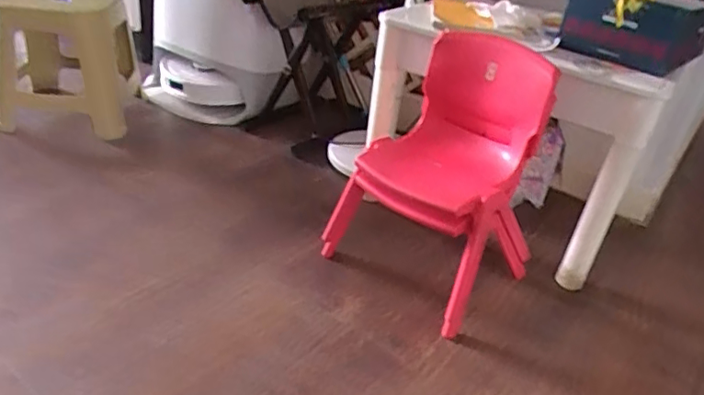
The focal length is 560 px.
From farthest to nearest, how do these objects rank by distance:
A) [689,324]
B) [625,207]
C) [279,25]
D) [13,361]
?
[279,25] > [625,207] > [689,324] > [13,361]

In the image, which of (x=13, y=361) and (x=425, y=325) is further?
(x=425, y=325)

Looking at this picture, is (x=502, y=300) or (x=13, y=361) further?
(x=502, y=300)

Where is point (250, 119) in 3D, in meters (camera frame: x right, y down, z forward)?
(-0.350, -0.268, 1.945)

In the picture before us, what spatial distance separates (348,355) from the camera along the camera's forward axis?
946 millimetres

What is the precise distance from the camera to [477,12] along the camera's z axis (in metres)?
1.14

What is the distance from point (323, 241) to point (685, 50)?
2.500ft

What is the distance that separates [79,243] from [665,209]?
1.39m

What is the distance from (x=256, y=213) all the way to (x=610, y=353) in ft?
2.68

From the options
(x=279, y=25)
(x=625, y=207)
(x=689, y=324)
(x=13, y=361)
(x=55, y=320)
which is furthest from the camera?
(x=279, y=25)

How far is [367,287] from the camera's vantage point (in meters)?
1.11

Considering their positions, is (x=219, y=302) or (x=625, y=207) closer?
(x=219, y=302)

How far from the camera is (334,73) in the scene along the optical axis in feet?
6.29

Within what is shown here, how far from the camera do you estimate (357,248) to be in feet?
3.95

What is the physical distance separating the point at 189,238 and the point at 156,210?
194 mm

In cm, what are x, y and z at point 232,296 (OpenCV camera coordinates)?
(-22.2, 18.3, 104.3)

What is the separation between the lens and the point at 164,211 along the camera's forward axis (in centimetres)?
136.1

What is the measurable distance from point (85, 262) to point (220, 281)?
26.7 cm

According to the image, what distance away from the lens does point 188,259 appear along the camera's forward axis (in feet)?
3.77

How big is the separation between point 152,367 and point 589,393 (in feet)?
2.30

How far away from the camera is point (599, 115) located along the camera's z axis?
948mm

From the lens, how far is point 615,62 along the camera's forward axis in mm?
981

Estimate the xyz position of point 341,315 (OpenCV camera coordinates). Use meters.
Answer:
(-0.019, 0.213, 1.020)
